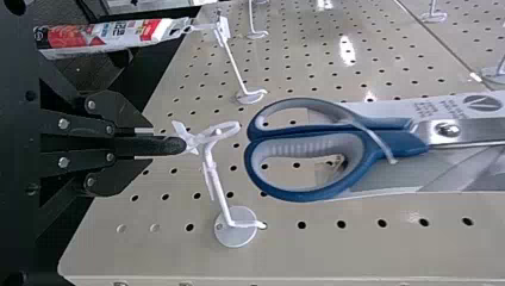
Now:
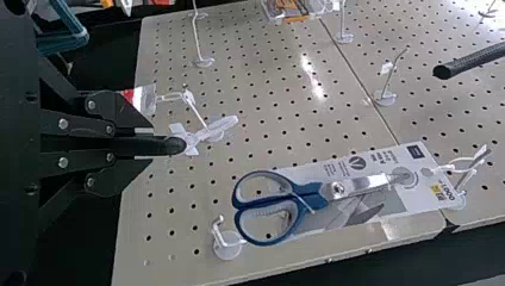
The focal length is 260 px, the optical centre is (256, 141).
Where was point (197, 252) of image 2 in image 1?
[190, 227]
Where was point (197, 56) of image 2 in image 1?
[249, 30]
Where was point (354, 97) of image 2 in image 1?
[449, 72]
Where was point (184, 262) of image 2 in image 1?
[168, 239]
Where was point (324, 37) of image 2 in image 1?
[405, 17]
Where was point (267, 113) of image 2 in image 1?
[322, 82]
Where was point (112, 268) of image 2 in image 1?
[77, 227]
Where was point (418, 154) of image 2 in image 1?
out of view
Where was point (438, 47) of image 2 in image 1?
out of view
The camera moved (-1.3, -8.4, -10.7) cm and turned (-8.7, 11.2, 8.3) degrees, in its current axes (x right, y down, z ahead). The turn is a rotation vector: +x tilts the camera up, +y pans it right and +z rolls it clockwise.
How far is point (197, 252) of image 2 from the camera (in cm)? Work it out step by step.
In image 1: (190, 227)
Lens distortion: small
Corrected for the turn = (190, 227) rotated by (8.7, -11.2, -8.3) degrees = (148, 202)
Disparity in y = 202 − 252 = -50 px
Pixels from centre = 202 − 141 = 61 px
Depth = (focal length × move down − pixels from centre × move ahead) / disparity = (260 × (-8.4) − 61 × (-10.7)) / (-50) = (-2184 − (-652.7)) / (-50) = -1531.3 / (-50) = 30.6 cm
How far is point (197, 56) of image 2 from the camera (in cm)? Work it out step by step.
In image 1: (249, 30)
Lens distortion: small
Corrected for the turn = (249, 30) rotated by (8.7, -11.2, -8.3) degrees = (173, -19)
Disparity in y = -19 − 56 = -75 px
Pixels from centre = -19 − 141 = -160 px
Depth = (focal length × move down − pixels from centre × move ahead) / disparity = (260 × (-8.4) − (-160) × (-10.7)) / (-75) = (-2184 − 1712) / (-75) = -3896 / (-75) = 51.9 cm
